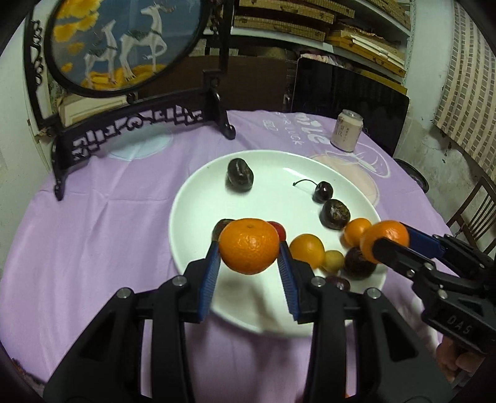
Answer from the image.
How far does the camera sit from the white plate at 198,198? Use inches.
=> 8.8in
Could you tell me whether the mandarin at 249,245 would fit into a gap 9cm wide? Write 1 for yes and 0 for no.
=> 1
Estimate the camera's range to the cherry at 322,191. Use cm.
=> 24.9cm
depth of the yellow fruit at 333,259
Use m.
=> 0.172m
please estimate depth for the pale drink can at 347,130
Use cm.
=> 37.5cm
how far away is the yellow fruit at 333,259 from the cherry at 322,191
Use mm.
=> 106mm
